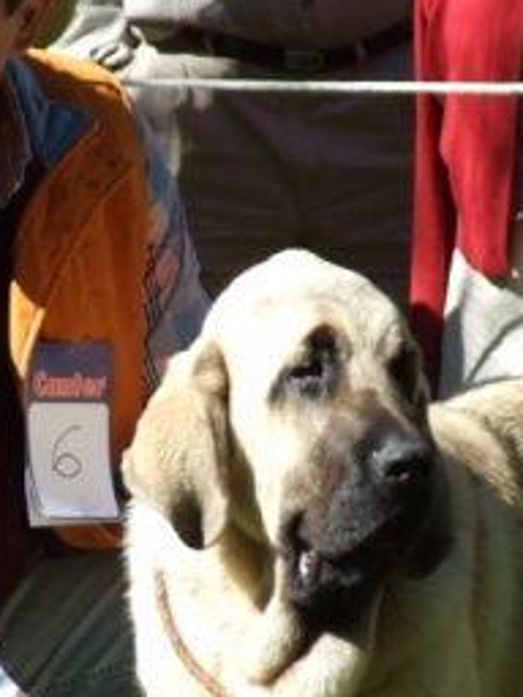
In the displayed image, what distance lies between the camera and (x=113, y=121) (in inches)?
336

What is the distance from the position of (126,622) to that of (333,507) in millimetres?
2138

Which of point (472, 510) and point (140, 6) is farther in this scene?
point (140, 6)

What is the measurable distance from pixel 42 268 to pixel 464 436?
798 millimetres

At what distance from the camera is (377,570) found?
680cm

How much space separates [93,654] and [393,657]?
191cm

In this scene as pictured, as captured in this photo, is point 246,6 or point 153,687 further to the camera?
point 246,6

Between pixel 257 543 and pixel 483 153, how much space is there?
318cm

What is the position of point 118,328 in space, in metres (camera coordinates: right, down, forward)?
(-0.24, -0.03, 8.46)

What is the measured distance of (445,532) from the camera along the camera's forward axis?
690 cm

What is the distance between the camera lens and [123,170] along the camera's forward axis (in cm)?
842

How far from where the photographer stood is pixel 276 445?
690 cm

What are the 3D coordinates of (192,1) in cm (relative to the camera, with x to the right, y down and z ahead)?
(-16, -81, 1202)

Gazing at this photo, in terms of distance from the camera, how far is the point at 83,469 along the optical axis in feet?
27.2

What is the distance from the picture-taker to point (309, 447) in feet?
22.3

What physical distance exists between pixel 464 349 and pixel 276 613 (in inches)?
146

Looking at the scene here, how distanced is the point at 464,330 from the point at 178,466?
375 cm

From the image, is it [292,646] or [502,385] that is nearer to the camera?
[292,646]

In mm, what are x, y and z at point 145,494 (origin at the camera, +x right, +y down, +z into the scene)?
(-157, 197, 6921)

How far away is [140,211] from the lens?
854cm

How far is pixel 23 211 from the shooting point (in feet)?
26.9

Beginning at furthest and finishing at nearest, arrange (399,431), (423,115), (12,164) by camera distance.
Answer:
(423,115)
(12,164)
(399,431)

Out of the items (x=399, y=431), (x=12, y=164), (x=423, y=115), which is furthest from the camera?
(x=423, y=115)
